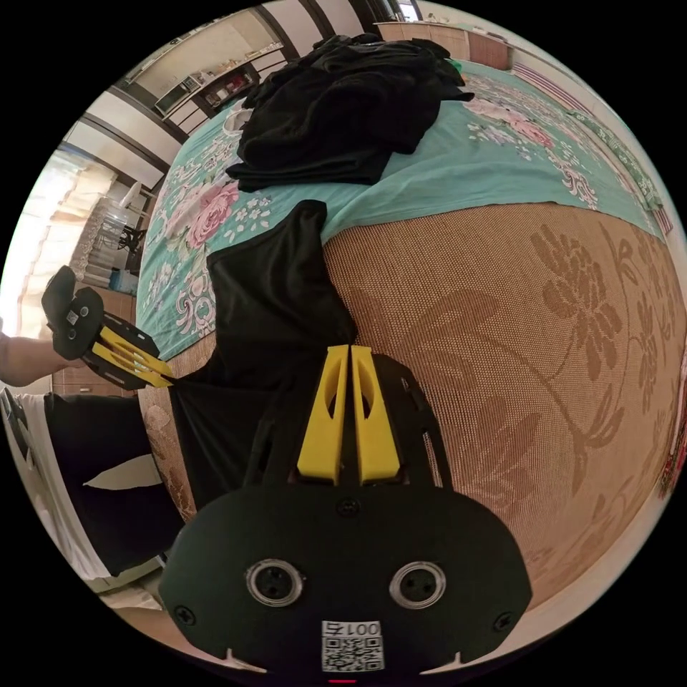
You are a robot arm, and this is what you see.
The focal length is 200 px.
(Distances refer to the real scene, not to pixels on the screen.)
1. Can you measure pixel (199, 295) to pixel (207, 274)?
3cm.
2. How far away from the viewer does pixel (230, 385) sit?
19cm.
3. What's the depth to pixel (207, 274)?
22cm.
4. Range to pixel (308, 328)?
18cm.
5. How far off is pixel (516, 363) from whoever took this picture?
14cm.
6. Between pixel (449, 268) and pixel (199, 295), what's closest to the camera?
Pixel (449, 268).
